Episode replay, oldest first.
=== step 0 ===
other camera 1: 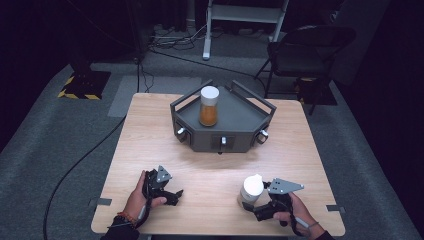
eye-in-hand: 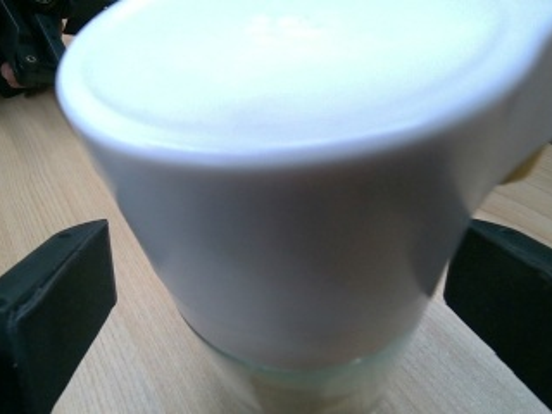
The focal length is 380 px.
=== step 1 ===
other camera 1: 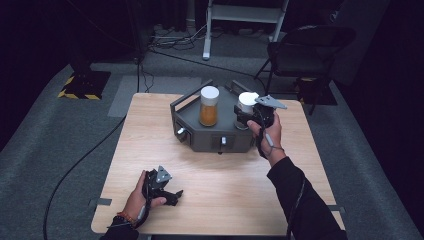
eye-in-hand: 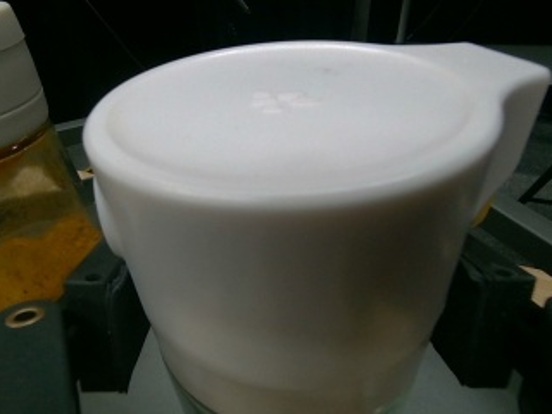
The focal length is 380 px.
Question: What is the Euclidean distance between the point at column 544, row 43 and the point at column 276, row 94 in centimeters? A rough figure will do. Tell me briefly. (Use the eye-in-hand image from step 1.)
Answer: Somewhere around 222 cm.

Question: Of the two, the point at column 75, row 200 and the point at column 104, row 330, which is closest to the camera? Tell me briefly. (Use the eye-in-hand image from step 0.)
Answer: The point at column 104, row 330.

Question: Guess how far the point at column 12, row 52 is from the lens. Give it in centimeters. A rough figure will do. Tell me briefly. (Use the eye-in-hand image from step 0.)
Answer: Roughly 22 cm from the viewpoint.

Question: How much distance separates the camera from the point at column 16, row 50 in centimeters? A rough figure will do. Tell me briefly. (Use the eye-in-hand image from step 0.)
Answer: Looks like 22 cm.

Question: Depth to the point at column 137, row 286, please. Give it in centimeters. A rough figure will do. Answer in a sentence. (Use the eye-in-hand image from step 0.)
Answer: It's 14 cm away.

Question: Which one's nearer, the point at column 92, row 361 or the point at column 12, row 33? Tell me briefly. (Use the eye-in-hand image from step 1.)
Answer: the point at column 92, row 361

